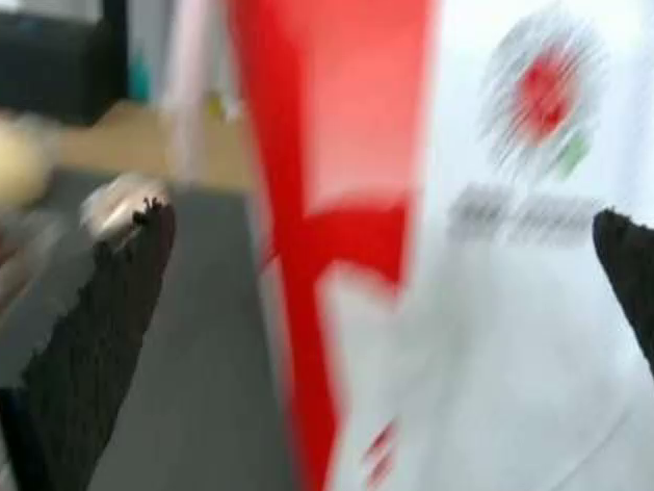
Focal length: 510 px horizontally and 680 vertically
Range to the spot at (451, 30)?
17.9 centimetres.
quick q: the spot at (590, 461) farther from cam than the spot at (466, 287)?
Yes.
Am I right that the spot at (139, 17) is closer to the camera than the spot at (255, 376), or not?
No.
How far is the spot at (501, 212) from where the picture was taken?
19.5 centimetres.
Tell me the distance from the camera to the spot at (530, 423).
22.8 centimetres.
Distance from the spot at (255, 376) to the spot at (139, 17)?
102.6 centimetres.
